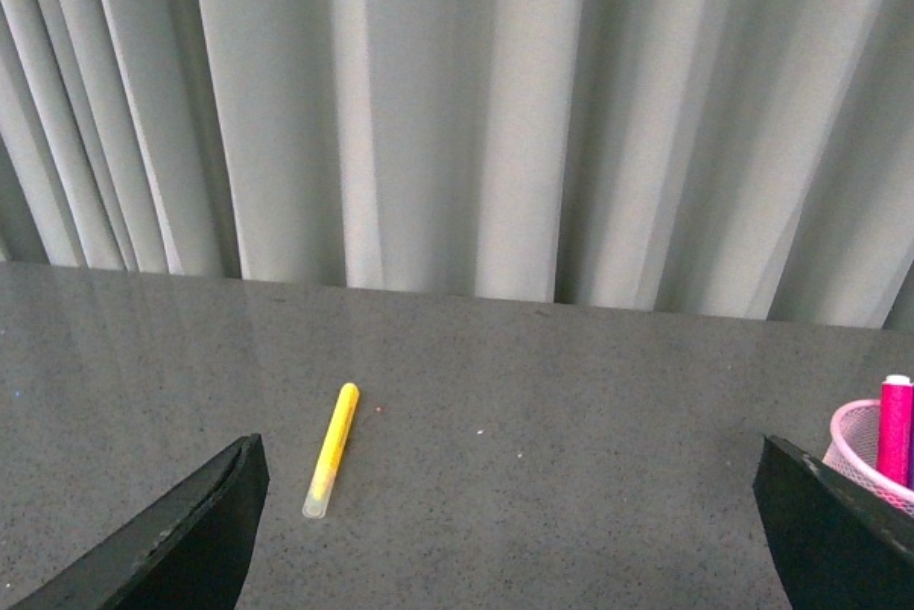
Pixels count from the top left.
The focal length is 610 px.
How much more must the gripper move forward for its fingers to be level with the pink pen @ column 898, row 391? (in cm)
Approximately 22.2 cm.

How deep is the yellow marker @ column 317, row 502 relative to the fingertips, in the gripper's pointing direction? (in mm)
Roughly 223 mm.

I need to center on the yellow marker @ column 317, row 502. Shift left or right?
Left!

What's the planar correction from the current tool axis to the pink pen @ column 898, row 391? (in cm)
Go 26.5 cm to the right and 14.5 cm down.

